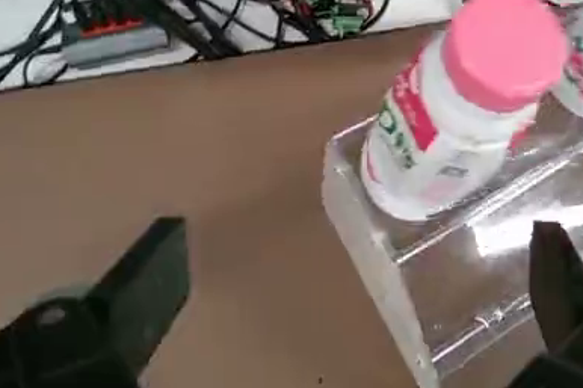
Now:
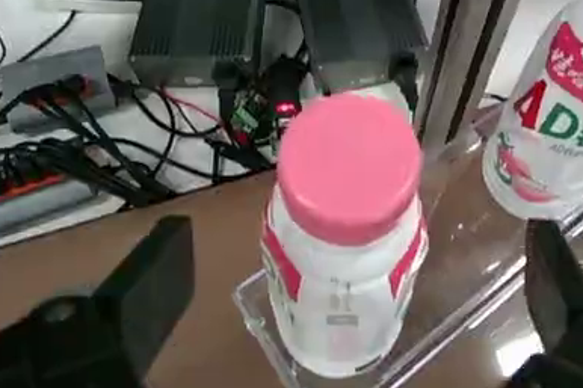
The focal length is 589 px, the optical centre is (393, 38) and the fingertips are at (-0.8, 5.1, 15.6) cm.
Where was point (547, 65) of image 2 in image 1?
out of view
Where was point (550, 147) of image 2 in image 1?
out of view
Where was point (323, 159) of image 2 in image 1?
[489, 40]
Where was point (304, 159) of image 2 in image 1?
[473, 38]
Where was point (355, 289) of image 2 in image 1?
[480, 147]
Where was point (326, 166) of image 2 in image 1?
[491, 46]
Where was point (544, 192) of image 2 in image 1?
out of view
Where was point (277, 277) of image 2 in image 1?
[399, 130]
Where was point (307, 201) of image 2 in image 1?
[475, 72]
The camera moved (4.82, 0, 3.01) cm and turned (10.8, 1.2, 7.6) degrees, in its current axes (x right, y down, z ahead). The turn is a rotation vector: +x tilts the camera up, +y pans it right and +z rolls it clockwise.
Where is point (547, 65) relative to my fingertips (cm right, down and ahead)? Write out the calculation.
Same point in image 1: out of view, so can't triangulate
Depth by eye ≈ 25.9 cm
Right of the camera = (x − centre x) × depth ÷ focal length = (547 − 393) × 25.9 ÷ 589 = 6.8 cm
Down from the camera = (y − centre y) × depth ÷ focal length = (65 − 38) × 25.9 ÷ 589 = 1.2 cm
Offset = (right, down, depth) − fingertips = (6.8, 1.2, 25.9) − (-0.8, 5.1, 15.6) = (7.6, -3.9, 10.3) cm
Is that point where the fingertips would close? no
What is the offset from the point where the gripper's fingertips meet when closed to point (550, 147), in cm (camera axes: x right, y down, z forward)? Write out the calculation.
Same point in image 1: out of view, so can't triangulate
Depth by eye ≈ 28.3 cm
Right of the camera = (x − centre x) × depth ÷ focal length = (550 − 393) × 28.3 ÷ 589 = 7.5 cm
Down from the camera = (y − centre y) × depth ÷ focal length = (147 − 38) × 28.3 ÷ 589 = 5.2 cm
Offset = (right, down, depth) − fingertips = (7.5, 5.2, 28.3) − (-0.8, 5.1, 15.6) = (8.3, 0.1, 12.7) cm
Is that point where the fingertips would close? no
